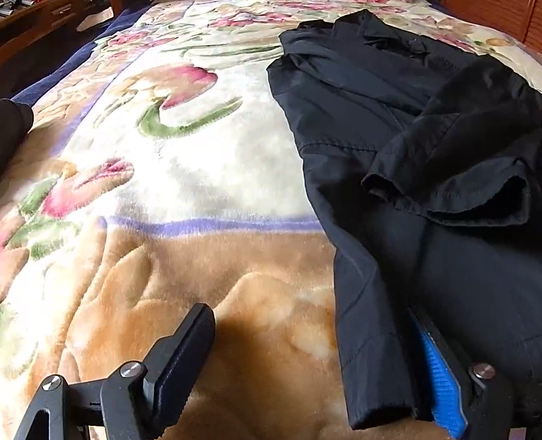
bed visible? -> Yes.
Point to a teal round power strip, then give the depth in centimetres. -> I can't find the teal round power strip in this picture.
